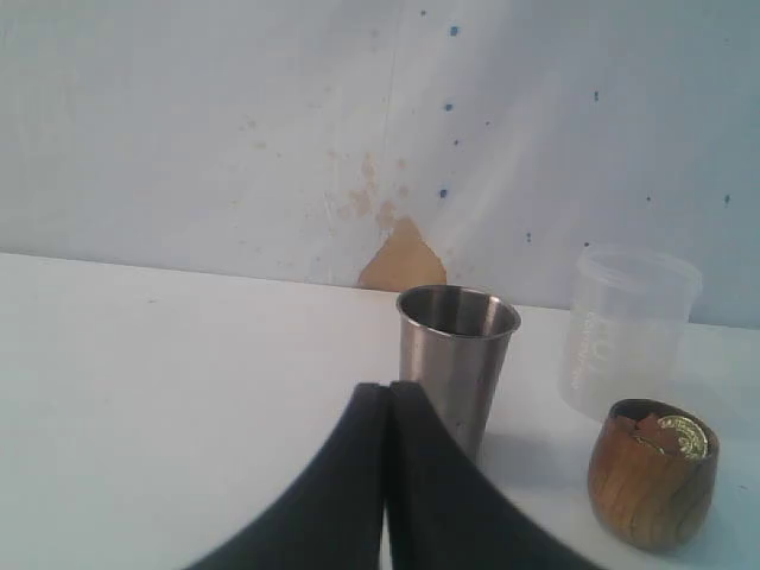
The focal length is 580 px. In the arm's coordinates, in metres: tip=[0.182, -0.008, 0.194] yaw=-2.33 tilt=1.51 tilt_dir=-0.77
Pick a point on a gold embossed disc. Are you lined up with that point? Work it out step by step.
Gold embossed disc: at (692, 439)
Going straight down, the gripper lands: below the image
Error right in the image ≈ 0.222 m
Error up in the image ≈ 0.204 m
Image right, in the arm's axes = (cos(yaw), sin(yaw)) = (cos(-2.33), sin(-2.33)) = (-0.688, -0.725)
Image up, in the arm's axes = (-sin(yaw), cos(yaw)) = (0.725, -0.688)
Move = error right · image right + error up · image up = 0.222 · (-0.688, -0.725) + 0.204 · (0.725, -0.688) = (-0.005, -0.301) m
Target = tip + move = (0.182, -0.008) + (-0.005, -0.301) = (0.177, -0.309) m
Length of the move = √((-0.005)² + (-0.301)²) = 0.301 m
Lined up (within 0.02 m)? 0.301 ≥ 0.02, so no
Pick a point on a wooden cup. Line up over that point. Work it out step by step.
Wooden cup: at (650, 495)
Going straight down, the gripper lands: below the image
Error right in the image ≈ 0.195 m
Error up in the image ≈ 0.185 m
Image right, in the arm's axes = (cos(yaw), sin(yaw)) = (cos(-2.33), sin(-2.33)) = (-0.688, -0.725)
Image up, in the arm's axes = (-sin(yaw), cos(yaw)) = (0.725, -0.688)
Move = error right · image right + error up · image up = 0.195 · (-0.688, -0.725) + 0.185 · (0.725, -0.688) = (0.000, -0.269) m
Target = tip + move = (0.182, -0.008) + (0.000, -0.269) = (0.182, -0.277) m
Length of the move = √(0.000² + (-0.269)²) = 0.269 m
Lined up before moving (within 0.02 m)? 0.269 ≥ 0.02, so no
